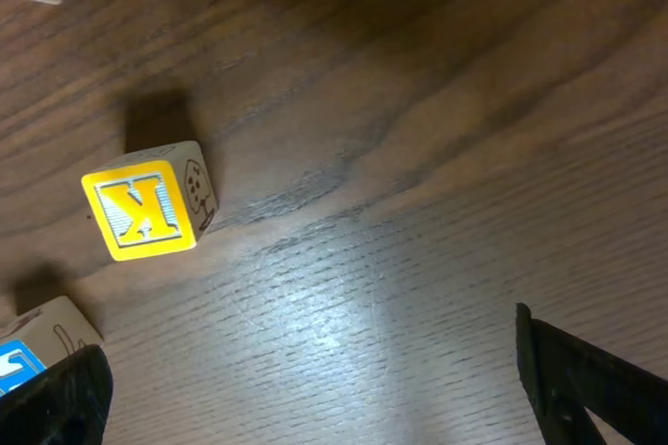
Suppose you tipped the photo onto its side so its top edge faced right. Which of the white cube at (50, 333) or the yellow cube at (149, 190) would sit nearer the left edge? Answer: The white cube.
Should the camera pan right to bring the white cube at (50, 333) to the centre of the shot? Answer: No.
If this image were spun half a turn, would the gripper appear right of the white cube at (50, 333)? Answer: No.
